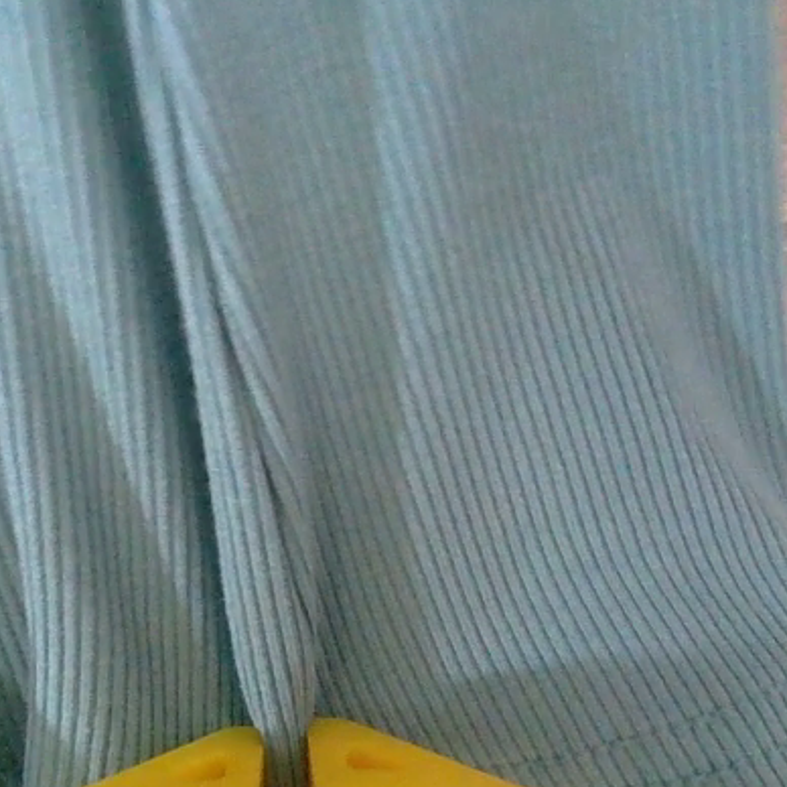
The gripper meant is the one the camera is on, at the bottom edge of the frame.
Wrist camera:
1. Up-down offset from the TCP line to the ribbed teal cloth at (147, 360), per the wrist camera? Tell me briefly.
Around 1.8 inches up, I think.
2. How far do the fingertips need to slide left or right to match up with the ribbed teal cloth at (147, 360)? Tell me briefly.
About 0.6 inches left.
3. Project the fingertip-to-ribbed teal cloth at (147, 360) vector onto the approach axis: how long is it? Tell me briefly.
Around 0.3 inches forward.
